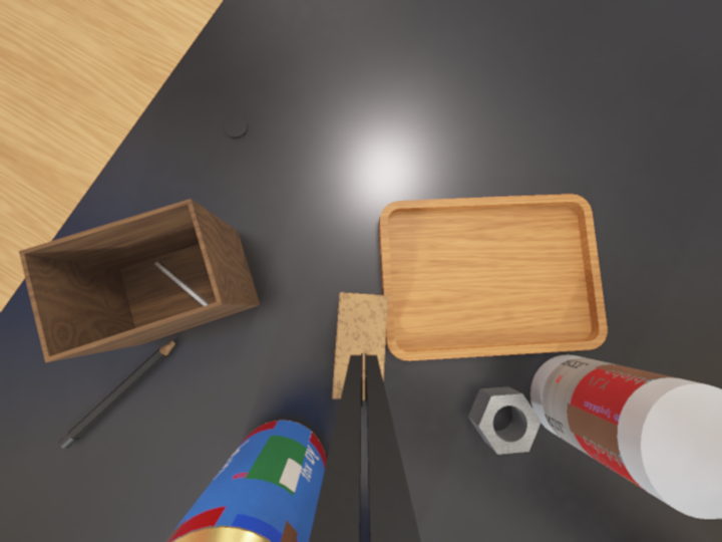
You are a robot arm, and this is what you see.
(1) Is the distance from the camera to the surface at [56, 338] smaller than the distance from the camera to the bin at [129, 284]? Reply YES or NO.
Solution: YES.
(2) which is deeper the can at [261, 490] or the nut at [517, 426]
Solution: nut
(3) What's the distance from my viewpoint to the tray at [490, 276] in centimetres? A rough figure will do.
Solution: 25
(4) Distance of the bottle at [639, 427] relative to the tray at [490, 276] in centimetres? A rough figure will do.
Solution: 12
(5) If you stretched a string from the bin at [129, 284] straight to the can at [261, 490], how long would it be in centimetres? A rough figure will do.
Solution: 18
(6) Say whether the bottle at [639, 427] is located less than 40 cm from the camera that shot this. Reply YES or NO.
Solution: YES.
